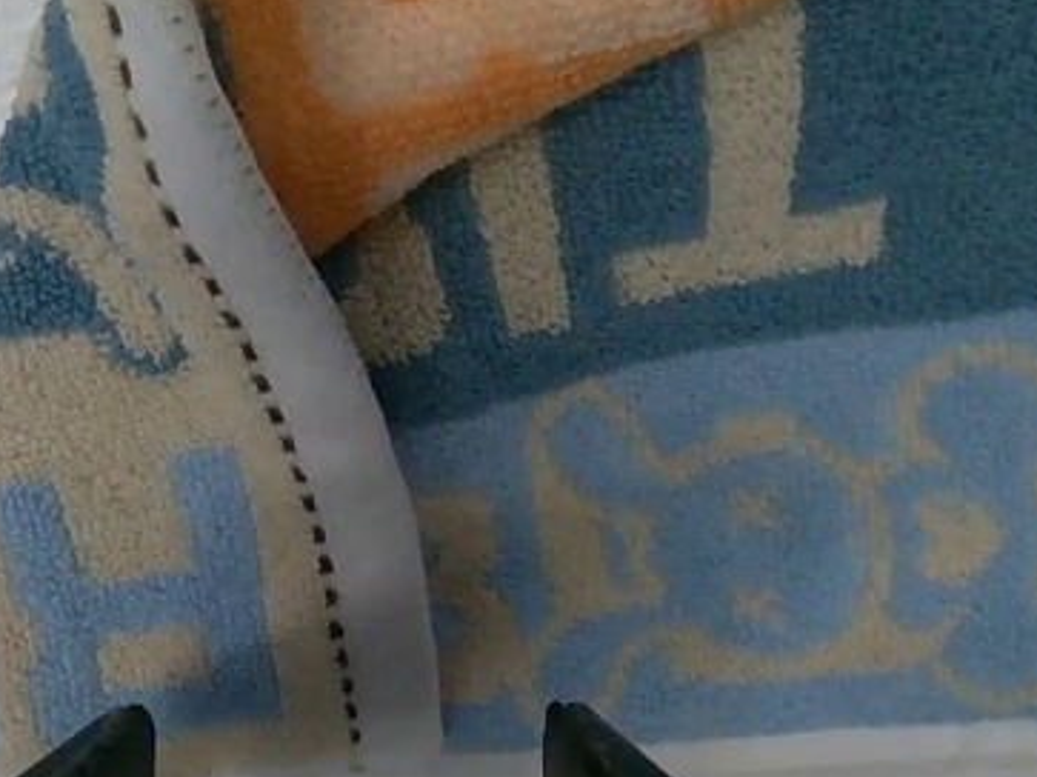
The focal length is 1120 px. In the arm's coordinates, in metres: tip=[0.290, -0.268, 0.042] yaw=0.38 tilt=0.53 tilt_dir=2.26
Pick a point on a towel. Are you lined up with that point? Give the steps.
Towel: at (824, 358)
Going straight down, the gripper lands at: (370, 680)
Gap right in the image ≈ 0.059 m
Gap up in the image ≈ 0.046 m
Image right, in the arm's axes = (cos(yaw), sin(yaw)) = (cos(0.38), sin(0.38)) = (0.929, 0.371)
Image up, in the arm's axes = (-sin(yaw), cos(yaw)) = (-0.371, 0.929)
Move = gap right * image right + gap up * image up = 0.059 * (0.929, 0.371) + 0.046 * (-0.371, 0.929) = (0.038, 0.065) m
Target = tip + move = (0.290, -0.268) + (0.038, 0.065) = (0.328, -0.203) m
Length of the move = sqrt(0.038^2 + 0.065^2) = 0.075 m
Lined up (within 0.02 m)? 0.075 >= 0.02, so no
